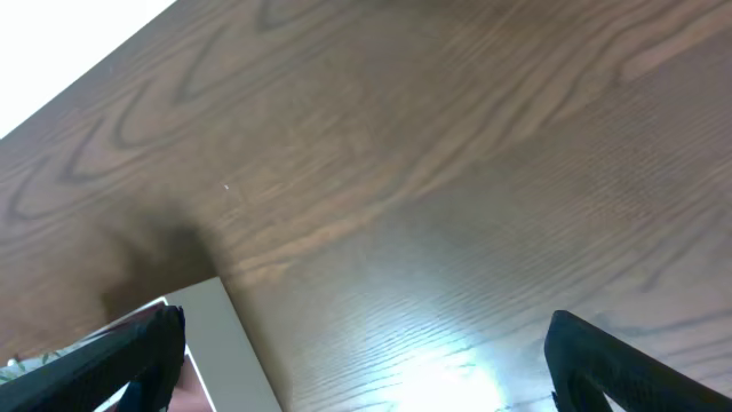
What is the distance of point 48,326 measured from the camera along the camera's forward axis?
50.4 centimetres

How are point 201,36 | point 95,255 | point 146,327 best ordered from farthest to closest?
1. point 95,255
2. point 201,36
3. point 146,327

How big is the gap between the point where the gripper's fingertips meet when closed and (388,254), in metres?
0.30

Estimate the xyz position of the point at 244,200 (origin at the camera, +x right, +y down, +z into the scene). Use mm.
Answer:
(-138, -4, 432)

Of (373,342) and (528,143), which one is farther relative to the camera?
(373,342)

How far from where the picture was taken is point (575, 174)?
0.35 meters

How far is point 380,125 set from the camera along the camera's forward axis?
39.4 cm

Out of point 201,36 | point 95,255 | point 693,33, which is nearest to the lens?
point 693,33

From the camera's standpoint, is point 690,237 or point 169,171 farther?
point 169,171

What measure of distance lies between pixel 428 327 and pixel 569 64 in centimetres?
29.4

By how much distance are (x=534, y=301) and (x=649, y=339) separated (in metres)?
0.10

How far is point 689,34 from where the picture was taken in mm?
328

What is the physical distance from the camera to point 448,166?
1.241 ft

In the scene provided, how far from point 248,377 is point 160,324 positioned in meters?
0.36

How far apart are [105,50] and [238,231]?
0.954ft

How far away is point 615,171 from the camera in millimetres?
344

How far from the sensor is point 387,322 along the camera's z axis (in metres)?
0.40

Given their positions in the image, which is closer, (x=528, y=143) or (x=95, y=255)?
(x=528, y=143)

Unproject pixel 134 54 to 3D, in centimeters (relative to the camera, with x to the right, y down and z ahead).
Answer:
(-28.7, -18.9, 46.3)

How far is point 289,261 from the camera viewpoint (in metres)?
0.42

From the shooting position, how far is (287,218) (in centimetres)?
42.0

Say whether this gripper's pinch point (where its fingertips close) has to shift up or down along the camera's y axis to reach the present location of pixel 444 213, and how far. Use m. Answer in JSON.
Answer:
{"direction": "up", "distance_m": 0.026}

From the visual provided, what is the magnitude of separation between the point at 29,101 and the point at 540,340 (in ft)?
2.21

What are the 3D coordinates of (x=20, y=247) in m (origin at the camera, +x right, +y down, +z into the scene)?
(-0.478, 0.061, 0.513)

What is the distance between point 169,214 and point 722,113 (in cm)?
57.7

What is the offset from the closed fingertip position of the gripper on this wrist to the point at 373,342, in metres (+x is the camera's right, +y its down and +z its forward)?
(0.012, 0.115, 0.306)

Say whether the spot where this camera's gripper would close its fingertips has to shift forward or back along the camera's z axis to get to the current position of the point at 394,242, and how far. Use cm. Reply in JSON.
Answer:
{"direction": "forward", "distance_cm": 29.8}
